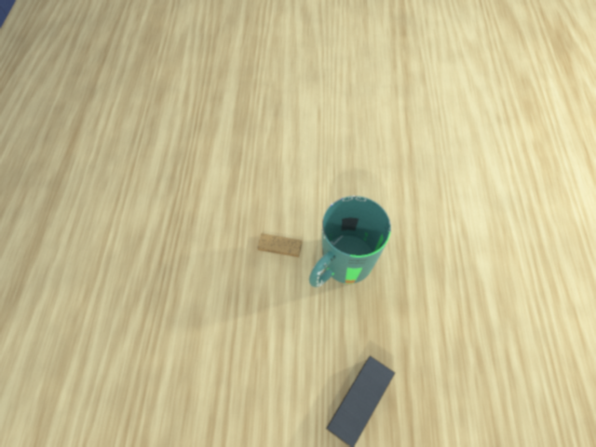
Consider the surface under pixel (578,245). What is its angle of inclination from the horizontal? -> approximately 0°
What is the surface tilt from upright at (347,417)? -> approximately 90°
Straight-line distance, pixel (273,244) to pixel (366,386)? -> approximately 192 mm
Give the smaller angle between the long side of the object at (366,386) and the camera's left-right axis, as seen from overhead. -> approximately 55°
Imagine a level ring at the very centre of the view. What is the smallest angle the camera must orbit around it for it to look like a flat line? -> approximately 62°
